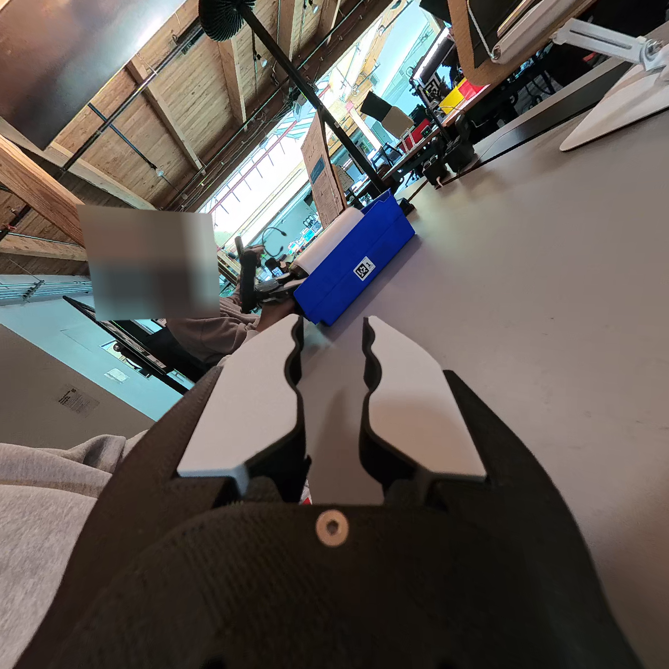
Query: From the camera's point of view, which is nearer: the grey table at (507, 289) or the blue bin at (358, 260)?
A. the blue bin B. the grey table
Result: B
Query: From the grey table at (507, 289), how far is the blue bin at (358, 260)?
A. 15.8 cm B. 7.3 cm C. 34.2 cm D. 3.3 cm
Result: C
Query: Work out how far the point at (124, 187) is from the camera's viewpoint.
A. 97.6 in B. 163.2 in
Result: B
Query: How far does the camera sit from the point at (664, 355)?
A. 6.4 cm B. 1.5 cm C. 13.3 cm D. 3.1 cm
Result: C
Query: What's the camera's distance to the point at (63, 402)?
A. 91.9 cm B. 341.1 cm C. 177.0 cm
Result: B
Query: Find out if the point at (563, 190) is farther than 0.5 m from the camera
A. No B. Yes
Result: A
